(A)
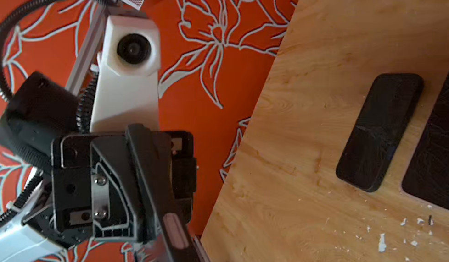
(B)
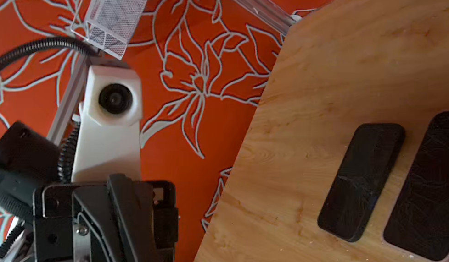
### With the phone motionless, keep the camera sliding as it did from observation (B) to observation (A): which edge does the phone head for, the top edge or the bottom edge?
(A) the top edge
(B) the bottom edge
(A) the top edge

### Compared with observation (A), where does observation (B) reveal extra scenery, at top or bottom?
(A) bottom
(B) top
(B) top

